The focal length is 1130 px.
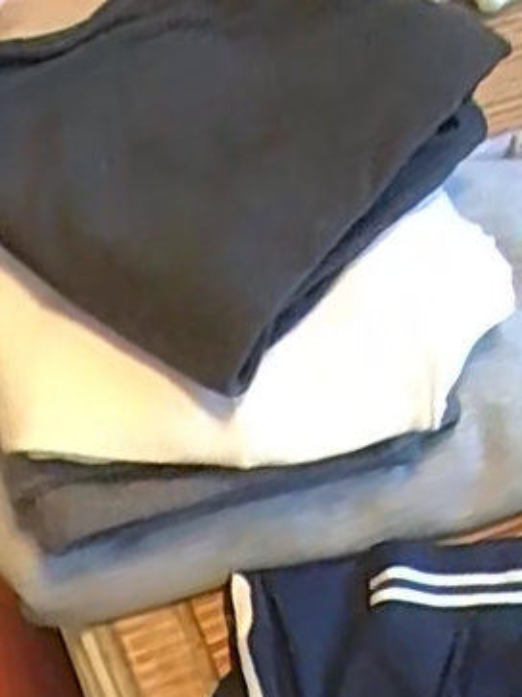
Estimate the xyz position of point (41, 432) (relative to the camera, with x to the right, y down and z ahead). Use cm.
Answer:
(-9.7, 3.8, 49.8)

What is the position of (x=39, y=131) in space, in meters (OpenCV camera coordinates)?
(-0.099, -0.096, 0.521)

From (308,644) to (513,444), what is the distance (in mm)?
161

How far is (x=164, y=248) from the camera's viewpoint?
50.0cm

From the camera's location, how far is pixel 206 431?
0.494 metres

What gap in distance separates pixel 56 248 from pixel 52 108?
2.75 inches

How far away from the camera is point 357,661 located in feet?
1.789

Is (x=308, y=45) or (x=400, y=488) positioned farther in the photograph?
(x=400, y=488)

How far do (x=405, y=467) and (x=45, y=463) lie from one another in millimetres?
199

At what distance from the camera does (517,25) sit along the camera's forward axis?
0.893 meters

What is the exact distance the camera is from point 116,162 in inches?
20.28

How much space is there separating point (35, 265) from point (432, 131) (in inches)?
7.50

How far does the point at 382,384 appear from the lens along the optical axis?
0.521 meters

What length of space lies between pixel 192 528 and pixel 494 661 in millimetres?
166

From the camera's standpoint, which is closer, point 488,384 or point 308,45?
point 308,45

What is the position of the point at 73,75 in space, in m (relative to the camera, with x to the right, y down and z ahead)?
(-0.086, -0.124, 0.537)

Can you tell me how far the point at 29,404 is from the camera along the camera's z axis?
50.6cm

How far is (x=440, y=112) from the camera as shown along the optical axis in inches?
20.70

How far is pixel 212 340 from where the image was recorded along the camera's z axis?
482 mm

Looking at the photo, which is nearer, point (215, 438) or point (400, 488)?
point (215, 438)

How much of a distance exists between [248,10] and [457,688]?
0.341 metres
